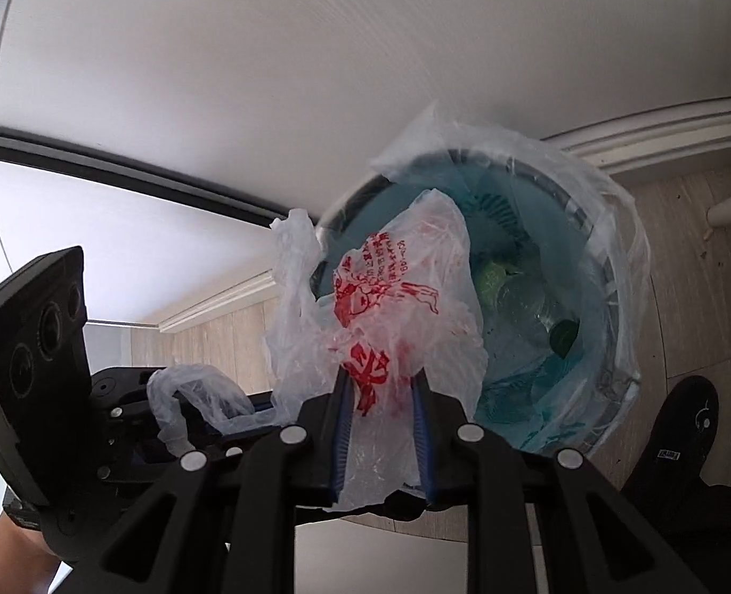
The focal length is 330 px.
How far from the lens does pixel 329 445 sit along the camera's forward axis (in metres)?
0.080

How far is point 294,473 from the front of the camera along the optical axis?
0.230 ft

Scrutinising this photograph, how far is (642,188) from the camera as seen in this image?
0.340 m

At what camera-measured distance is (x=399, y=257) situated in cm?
14.6

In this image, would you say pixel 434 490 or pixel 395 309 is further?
pixel 395 309

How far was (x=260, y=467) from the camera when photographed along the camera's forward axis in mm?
67

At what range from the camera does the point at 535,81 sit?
0.807ft

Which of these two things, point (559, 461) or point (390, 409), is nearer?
point (559, 461)

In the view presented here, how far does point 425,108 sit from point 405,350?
254 millimetres

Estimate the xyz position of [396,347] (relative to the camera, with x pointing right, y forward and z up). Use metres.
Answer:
(0.011, 0.120, -0.019)

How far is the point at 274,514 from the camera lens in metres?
0.054

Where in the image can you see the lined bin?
(584, 283)

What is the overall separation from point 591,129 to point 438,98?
22.9 cm

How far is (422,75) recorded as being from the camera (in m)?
0.229

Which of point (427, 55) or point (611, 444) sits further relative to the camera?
point (611, 444)

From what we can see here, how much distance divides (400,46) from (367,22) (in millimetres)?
35

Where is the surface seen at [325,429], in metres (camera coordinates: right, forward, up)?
(-0.011, 0.086, -0.037)

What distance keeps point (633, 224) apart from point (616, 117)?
162 mm
